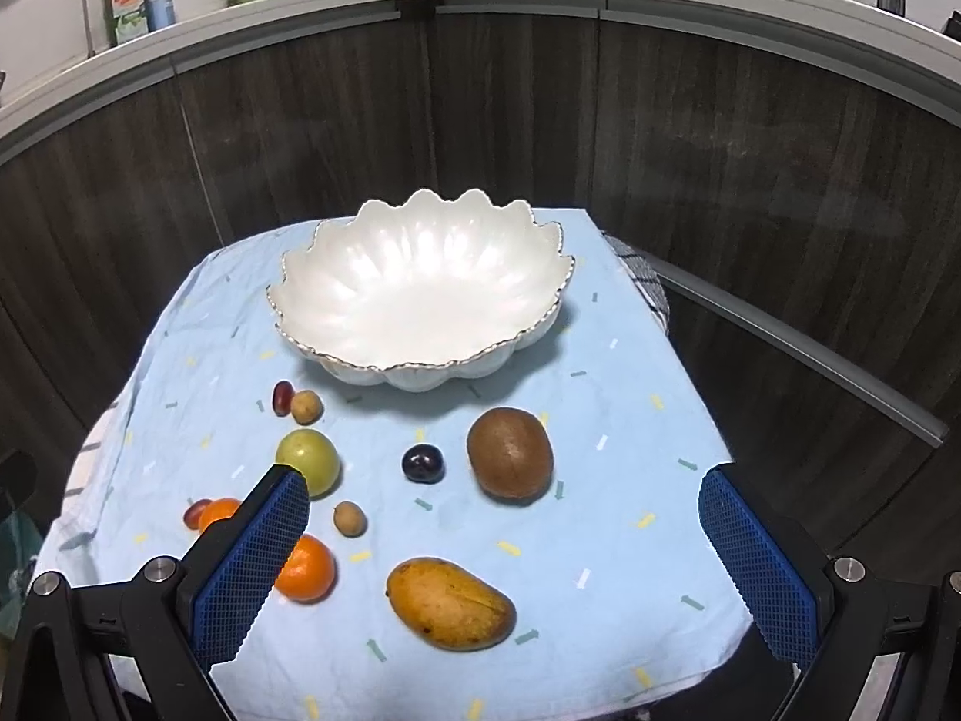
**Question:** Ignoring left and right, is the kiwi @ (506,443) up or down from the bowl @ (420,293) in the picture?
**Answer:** down

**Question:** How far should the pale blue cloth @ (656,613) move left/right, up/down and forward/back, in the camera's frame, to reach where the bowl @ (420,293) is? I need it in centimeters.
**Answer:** left 17.7 / up 20.6 / forward 25.2

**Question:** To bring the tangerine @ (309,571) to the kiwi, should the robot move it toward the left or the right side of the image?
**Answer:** right

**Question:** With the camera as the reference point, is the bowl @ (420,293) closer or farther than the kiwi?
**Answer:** farther

